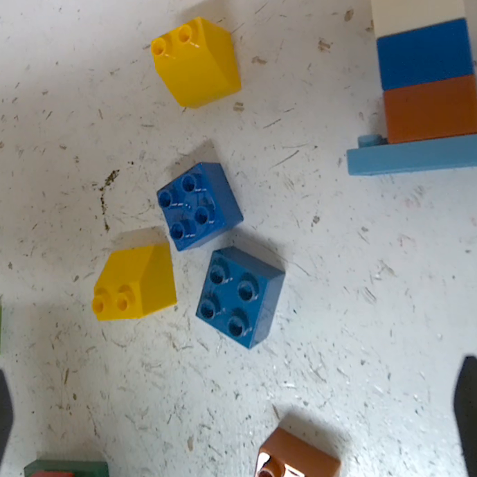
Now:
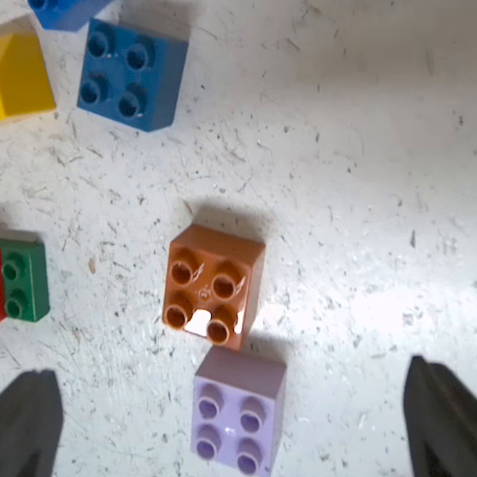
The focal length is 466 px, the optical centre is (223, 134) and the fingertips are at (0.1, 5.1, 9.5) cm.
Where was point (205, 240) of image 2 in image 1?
[288, 449]
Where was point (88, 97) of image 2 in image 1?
[206, 313]
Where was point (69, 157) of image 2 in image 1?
[182, 344]
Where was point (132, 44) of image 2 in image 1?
[243, 280]
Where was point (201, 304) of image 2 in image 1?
out of view
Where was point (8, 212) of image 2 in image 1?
[128, 379]
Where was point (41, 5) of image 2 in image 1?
[180, 236]
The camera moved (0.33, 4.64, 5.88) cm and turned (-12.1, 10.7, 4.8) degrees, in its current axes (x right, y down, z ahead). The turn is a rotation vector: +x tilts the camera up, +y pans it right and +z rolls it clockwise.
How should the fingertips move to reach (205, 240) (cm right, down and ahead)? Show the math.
In image 1: (288, 449)
Lens distortion: small, but non-square pixels can throw off triangulation
Depth by eye ≈ 17.7 cm
Right of the camera ≈ -0.7 cm
Down from the camera ≈ 3.8 cm
From the fingertips = (right, down, depth) - fingertips = (-0.7, 3.8, 17.7) - (0.1, 5.1, 9.5) = (-0.8, -1.3, 8.2) cm
Between the fingers? no
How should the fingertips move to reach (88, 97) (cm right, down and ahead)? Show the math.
In image 1: (206, 313)
Lens distortion: small, but non-square pixels can throw off triangulation
Depth by eye ≈ 17.4 cm
Right of the camera = (x - centre x) × depth / focal length = (88 - 223) × 17.4 / 466 = -5.0 cm
Down from the camera = (y - centre y) × depth / focal length = (97 - 134) × 17.4 / 466 = -1.4 cm
From the fingertips = (right, down, depth) - fingertips = (-5.0, -1.4, 17.4) - (0.1, 5.1, 9.5) = (-5.1, -6.5, 7.9) cm
Between the fingers? no
